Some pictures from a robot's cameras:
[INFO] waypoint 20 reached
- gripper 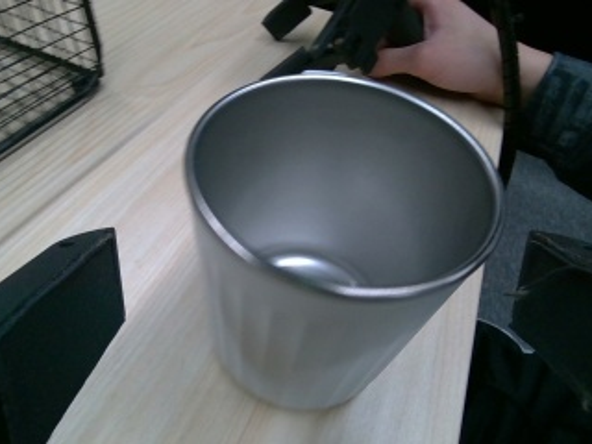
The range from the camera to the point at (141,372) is 168 mm.
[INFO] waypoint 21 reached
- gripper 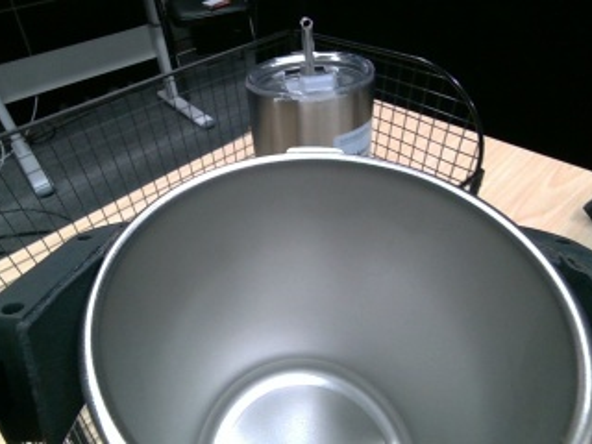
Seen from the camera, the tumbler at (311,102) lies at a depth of 239 mm.
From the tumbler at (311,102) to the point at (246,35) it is 2483 mm.
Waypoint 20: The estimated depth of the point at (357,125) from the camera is 157 mm.
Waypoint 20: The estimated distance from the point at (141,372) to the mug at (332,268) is 96 mm.
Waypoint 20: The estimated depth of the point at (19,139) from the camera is 239 mm.
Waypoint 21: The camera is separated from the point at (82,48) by 1710 mm.
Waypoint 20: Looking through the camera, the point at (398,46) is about 321 mm away.
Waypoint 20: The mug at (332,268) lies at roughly 193 mm from the camera.
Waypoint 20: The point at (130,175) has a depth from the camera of 239 mm.
